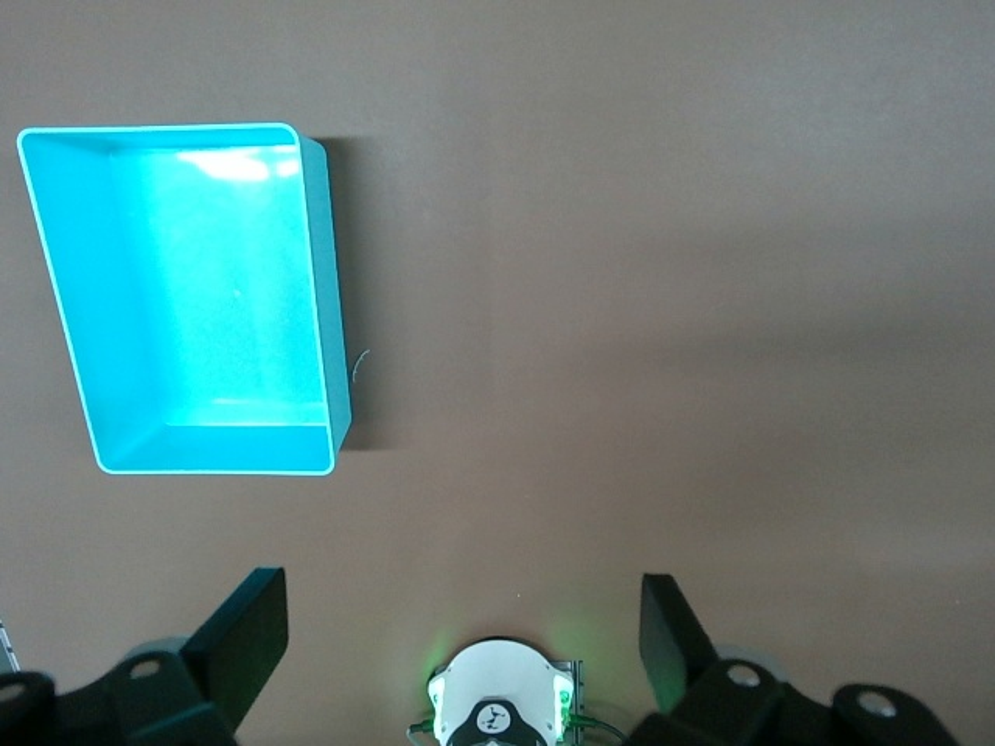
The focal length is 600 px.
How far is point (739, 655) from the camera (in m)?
0.78
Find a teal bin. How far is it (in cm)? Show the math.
Position in the image: (188, 241)
Endpoints: (59, 313), (338, 286)
Size in pixels = sqrt((338 - 59)^2 + (313 - 286)^2) = 280 px
Physical size: about 26.4 cm
Distance from the camera = focal length * physical size / size in pixels = 600 * 26.4 / 280 = 56.6 cm
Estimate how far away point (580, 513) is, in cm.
71.6
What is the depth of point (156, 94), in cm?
58.1
